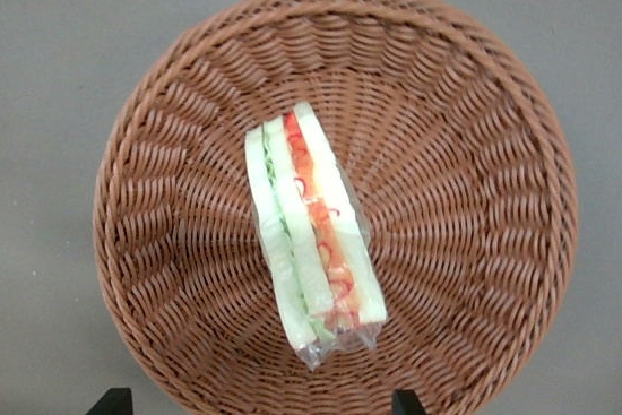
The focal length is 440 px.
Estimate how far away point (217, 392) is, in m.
0.30
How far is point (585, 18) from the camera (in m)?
0.29
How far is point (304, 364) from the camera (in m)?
0.33
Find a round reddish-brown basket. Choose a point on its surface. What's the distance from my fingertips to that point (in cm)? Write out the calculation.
Where the fingertips would meet: at (265, 396), depth ≈ 16.3 cm
Round reddish-brown basket: at (442, 128), depth ≈ 29.1 cm
Ahead = object depth - fingertip depth = 29.1 - 16.3 = 12.8 cm
Right of the fingertips ≈ 10.8 cm
Down from the fingertips ≈ -13.7 cm
Total distance = √(ahead² + right² + down²) = √(12.8² + 10.8² + (-13.7)²) = 21.6 cm
